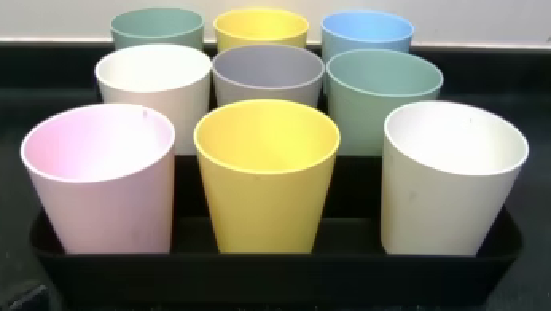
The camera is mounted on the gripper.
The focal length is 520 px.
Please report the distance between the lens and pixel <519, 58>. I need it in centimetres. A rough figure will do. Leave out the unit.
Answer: 52
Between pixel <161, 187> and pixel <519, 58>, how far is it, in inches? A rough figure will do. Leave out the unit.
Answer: 16
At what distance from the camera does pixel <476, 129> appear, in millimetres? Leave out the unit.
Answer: 303
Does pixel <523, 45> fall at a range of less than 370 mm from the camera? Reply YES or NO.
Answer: NO
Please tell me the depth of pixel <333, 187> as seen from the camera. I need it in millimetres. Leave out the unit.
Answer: 349
